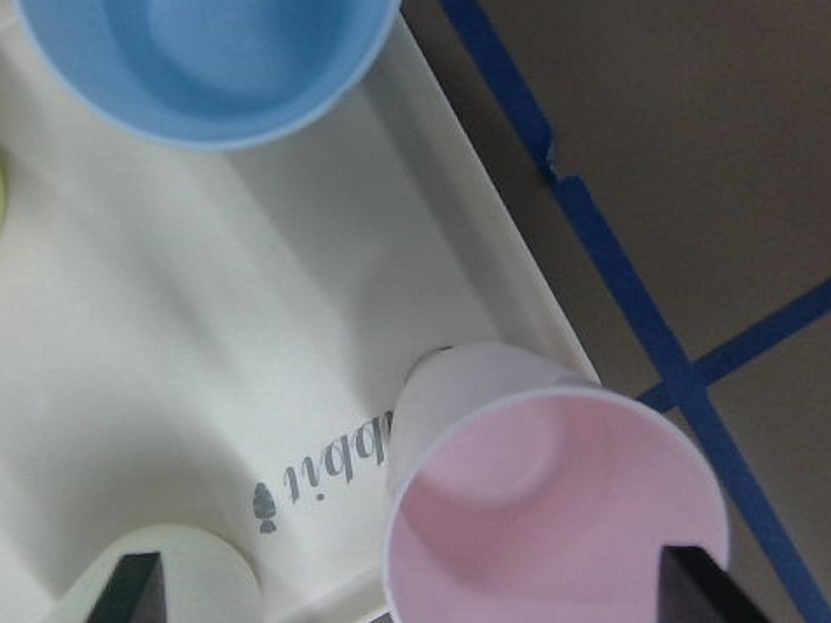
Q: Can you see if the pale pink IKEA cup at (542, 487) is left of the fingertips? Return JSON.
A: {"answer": false}
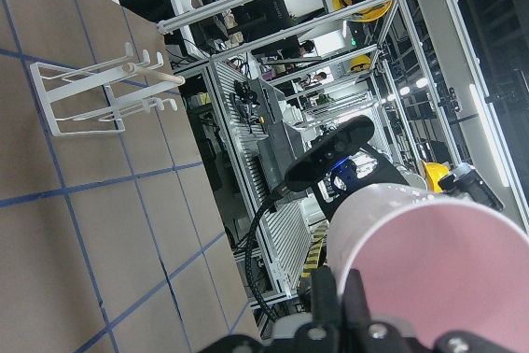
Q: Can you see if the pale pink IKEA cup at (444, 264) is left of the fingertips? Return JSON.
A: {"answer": false}
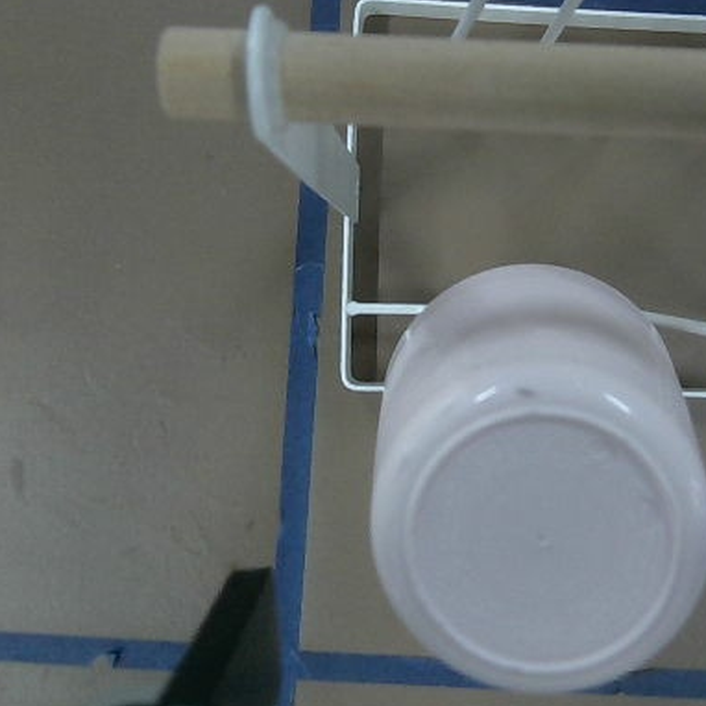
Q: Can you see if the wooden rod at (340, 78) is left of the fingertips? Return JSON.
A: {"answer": true}
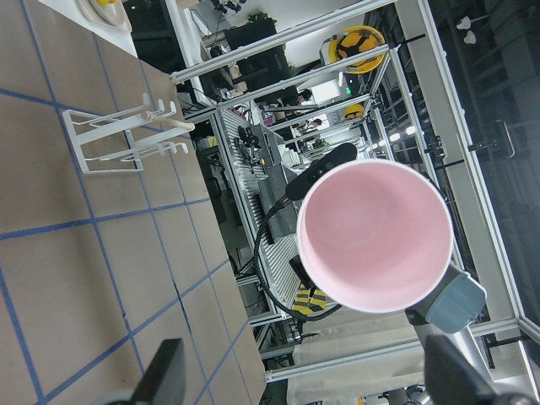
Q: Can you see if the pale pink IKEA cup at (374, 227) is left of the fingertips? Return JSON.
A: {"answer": false}
